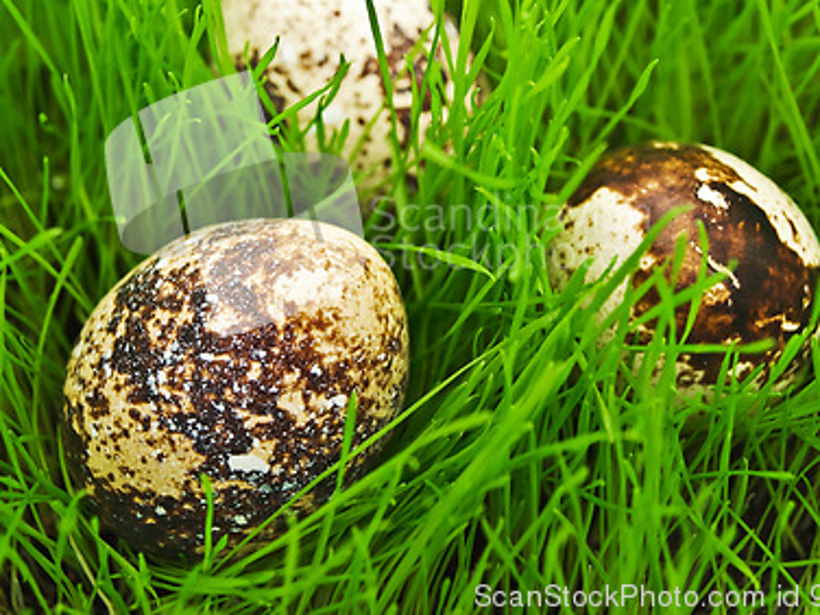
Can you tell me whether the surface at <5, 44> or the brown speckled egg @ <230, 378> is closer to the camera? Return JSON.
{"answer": "brown speckled egg @ <230, 378>"}
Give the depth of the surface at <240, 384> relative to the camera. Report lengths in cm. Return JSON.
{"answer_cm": 12.1}
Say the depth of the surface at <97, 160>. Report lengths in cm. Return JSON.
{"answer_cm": 14.8}
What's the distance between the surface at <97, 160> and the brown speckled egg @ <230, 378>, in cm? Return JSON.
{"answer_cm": 3.7}
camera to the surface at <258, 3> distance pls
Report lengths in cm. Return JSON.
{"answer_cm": 14.9}
